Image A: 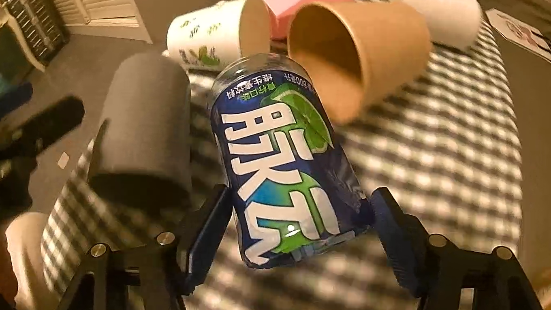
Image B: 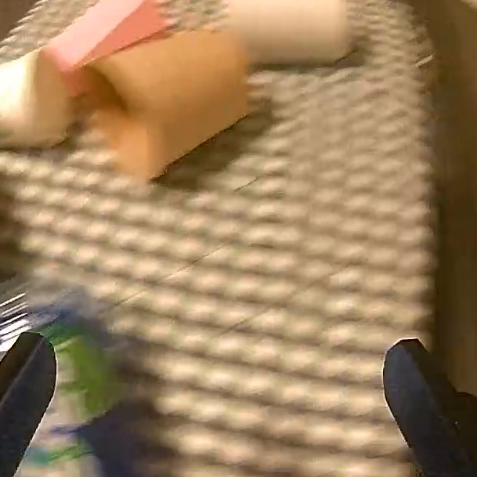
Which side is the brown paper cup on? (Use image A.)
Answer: right
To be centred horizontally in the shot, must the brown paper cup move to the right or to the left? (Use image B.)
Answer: right
